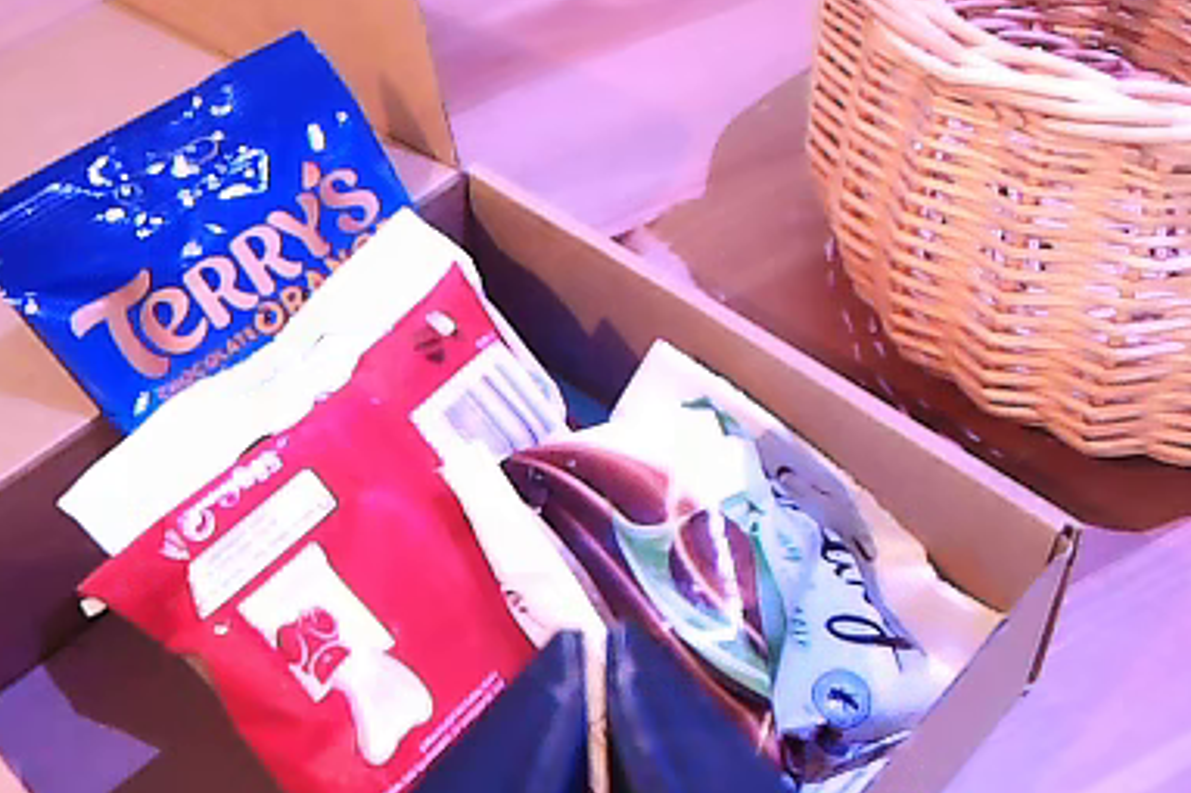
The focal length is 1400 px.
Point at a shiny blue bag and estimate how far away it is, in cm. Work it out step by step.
Location: (157, 253)
Opposite edges: (35, 328), (366, 123)
Size in the image = sqrt((366 - 35)**2 + (328 - 123)**2) = 389 px
True size ~ 10.2 cm
Distance from the camera = focal length * true size / size in the image = 1400 * 10.2 / 389 = 36.7 cm
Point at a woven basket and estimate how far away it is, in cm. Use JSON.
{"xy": [1164, 216], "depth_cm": 32.6}
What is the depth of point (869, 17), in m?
0.366
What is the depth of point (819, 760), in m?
0.294
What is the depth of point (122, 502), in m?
0.334
